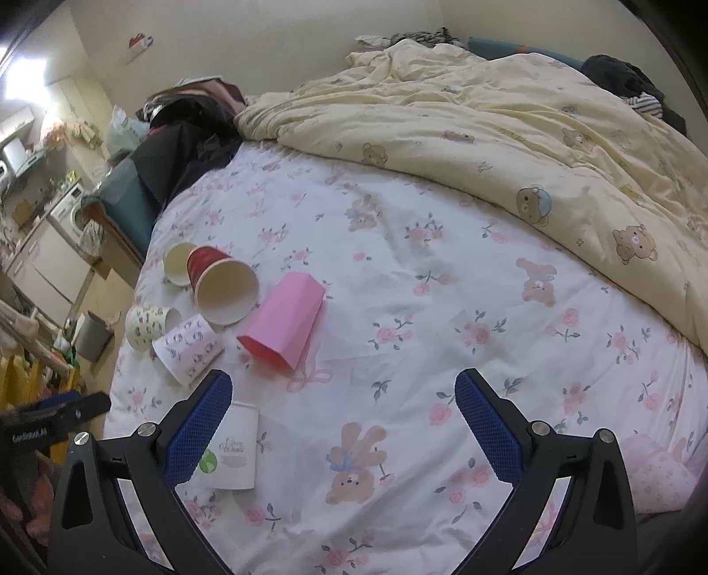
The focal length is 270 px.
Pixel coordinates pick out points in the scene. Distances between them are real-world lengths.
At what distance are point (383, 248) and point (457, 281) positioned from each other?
4.34 inches

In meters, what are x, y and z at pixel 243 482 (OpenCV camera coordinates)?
(-0.097, 0.185, 0.207)

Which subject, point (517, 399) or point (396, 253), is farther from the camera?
point (396, 253)

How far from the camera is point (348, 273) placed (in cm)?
34.5

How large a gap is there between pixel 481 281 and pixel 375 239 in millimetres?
155

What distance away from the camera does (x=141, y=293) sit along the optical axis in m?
0.414

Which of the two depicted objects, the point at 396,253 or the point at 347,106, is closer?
the point at 396,253

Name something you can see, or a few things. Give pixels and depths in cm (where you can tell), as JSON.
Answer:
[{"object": "white paper cup", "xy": [235, 447]}, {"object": "cream bear-print quilt", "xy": [509, 133], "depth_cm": 35.9}]

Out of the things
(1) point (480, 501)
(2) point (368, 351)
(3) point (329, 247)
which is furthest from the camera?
(3) point (329, 247)

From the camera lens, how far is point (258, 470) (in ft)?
0.710

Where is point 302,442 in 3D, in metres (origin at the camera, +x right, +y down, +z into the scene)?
(-0.037, 0.139, 0.228)

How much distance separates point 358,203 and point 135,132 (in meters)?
1.133

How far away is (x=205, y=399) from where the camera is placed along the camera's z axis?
0.296ft

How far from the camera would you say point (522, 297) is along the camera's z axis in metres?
0.245

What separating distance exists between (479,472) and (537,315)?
0.541 feet

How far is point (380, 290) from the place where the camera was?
0.316m

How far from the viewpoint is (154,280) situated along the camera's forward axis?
0.428 m

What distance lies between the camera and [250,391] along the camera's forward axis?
0.275 meters
